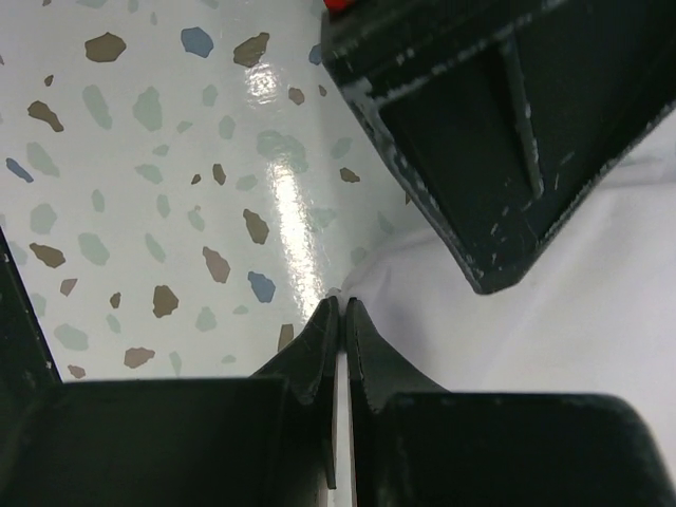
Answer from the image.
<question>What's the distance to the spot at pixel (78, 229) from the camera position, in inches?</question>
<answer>Close to 8.7in.</answer>
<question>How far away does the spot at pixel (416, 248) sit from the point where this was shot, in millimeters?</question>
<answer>The camera is 202mm from the spot at pixel (416, 248).</answer>
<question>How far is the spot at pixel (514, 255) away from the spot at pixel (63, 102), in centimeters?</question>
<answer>I get 22.0cm.</answer>
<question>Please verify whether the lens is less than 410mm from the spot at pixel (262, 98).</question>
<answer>yes</answer>
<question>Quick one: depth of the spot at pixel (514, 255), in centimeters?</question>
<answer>Approximately 10.7cm.</answer>
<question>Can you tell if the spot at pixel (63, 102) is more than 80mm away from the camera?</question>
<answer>yes</answer>
